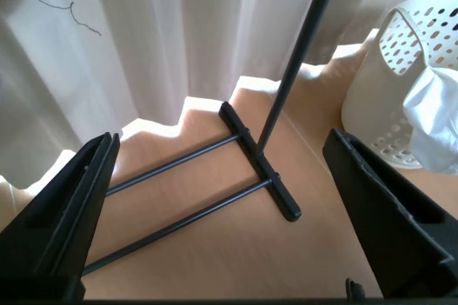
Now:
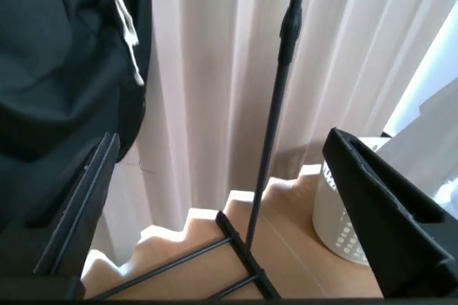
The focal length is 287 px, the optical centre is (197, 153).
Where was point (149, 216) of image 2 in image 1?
[134, 108]
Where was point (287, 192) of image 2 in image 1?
[312, 79]
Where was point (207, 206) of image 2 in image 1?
[208, 95]
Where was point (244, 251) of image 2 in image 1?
[255, 152]
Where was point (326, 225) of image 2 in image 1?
[364, 120]
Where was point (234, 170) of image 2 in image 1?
[245, 49]
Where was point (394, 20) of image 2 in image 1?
out of view
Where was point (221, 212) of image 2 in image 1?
[226, 103]
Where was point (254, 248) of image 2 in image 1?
[266, 147]
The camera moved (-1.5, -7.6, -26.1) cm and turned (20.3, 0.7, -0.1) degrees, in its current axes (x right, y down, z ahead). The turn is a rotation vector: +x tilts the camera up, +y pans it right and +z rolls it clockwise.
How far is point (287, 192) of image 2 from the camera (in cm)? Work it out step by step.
In image 1: (312, 79)
Lens distortion: small
With the camera's turn undone = (312, 79) rotated by (-20.3, -0.7, 0.1) degrees = (305, 183)
Disparity in x = 305 - 287 = 18 px
Pixels from centre = 305 - 197 = 108 px
Depth = (focal length * move right - pixels from centre * move ahead) / disparity = (287 * (-1.5) - 108 * (-26.1)) / 18 = (-430.5 - (-2818.8)) / 18 = 2388.3 / 18 = 132.7 cm
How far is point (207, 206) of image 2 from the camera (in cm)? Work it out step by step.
In image 1: (208, 95)
Lens distortion: small
With the camera's turn undone = (208, 95) rotated by (-20.3, -0.7, 0.1) degrees = (204, 198)
Disparity in y = 198 - 206 = -8 px, too small to triangulate
Depth by eye: about 119.4 cm
